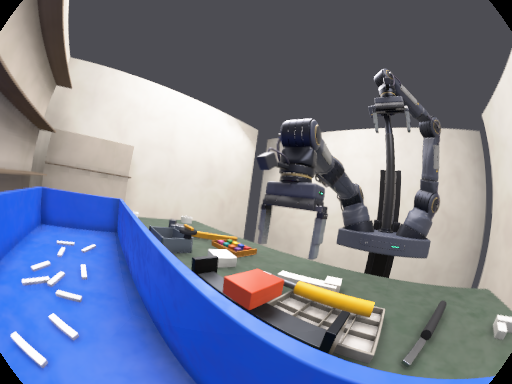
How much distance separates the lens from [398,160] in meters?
1.894

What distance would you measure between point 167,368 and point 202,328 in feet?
0.409

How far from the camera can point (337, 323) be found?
18.5 cm

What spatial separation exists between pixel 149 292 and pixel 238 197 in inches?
105.42

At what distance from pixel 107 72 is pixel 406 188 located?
12.809 feet

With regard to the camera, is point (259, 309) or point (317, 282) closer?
point (259, 309)

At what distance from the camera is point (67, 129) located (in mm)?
1059

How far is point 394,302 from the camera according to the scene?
0.332 meters

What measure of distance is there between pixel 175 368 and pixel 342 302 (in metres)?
0.329

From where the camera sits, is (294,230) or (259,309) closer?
(259,309)

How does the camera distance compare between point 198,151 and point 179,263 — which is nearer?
point 179,263

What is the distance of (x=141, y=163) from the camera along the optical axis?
1764 millimetres

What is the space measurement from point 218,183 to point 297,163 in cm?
234.8

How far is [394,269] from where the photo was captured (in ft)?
5.703

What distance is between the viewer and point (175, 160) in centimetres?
207.9

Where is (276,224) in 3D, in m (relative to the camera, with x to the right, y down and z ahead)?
(0.360, 0.571, 3.149)

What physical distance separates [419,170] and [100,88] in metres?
3.951

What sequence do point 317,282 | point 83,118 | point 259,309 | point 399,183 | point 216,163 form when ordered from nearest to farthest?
point 259,309, point 317,282, point 399,183, point 83,118, point 216,163

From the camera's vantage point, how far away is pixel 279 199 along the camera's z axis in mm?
342

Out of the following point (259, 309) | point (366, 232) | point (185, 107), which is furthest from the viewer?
point (185, 107)

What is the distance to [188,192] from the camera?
2.246 m

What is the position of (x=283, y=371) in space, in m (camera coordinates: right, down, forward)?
(0.014, 0.094, 0.061)

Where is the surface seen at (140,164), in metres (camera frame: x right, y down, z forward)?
(-1.305, -0.311, 1.756)
